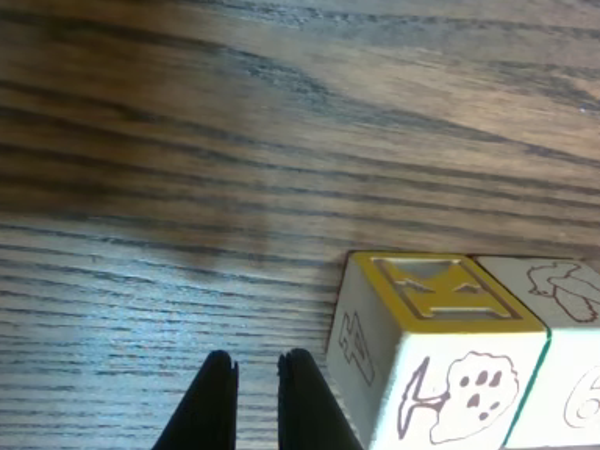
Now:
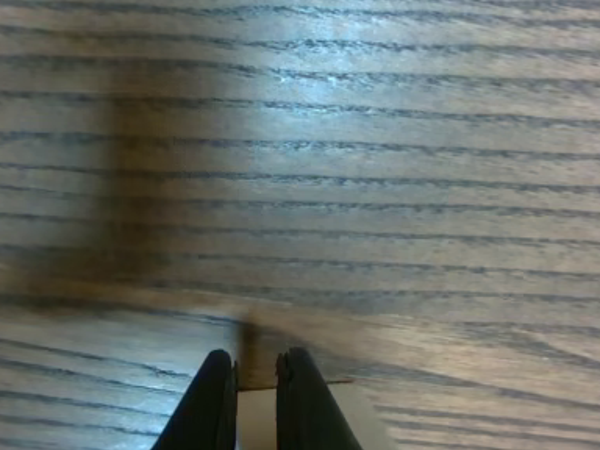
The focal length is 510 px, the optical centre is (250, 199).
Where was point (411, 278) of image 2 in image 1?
[445, 1]
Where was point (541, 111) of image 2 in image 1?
out of view
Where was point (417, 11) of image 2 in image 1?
out of view
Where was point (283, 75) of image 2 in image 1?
out of view
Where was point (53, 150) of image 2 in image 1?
out of view
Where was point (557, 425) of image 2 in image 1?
[582, 189]
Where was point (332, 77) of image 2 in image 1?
out of view
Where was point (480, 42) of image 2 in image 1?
out of view
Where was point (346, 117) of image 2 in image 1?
out of view
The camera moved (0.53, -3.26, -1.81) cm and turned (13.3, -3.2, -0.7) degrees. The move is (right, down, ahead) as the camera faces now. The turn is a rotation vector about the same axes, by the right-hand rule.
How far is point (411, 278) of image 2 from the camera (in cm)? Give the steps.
Same point in image 1: (445, 1)
Lens distortion: small
Without the rotation = (445, 1) rotated by (-13.3, 3.2, 0.7) degrees = (467, 128)
Parallax in y = 128 − 278 = -150 px
Pixels from centre = 128 − 199 = -71 px
Depth = (focal length × move down − pixels from centre × move ahead) ÷ parallax = (510 × (-3.26) − (-71) × (-1.81)) ÷ (-150) = (-1662.6 − 128.51) ÷ (-150) = -1791.11 ÷ (-150) = 11.9 cm
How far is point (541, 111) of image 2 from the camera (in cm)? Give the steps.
Same point in image 1: out of view, so can't triangulate
Depth ≈ 11.4 cm
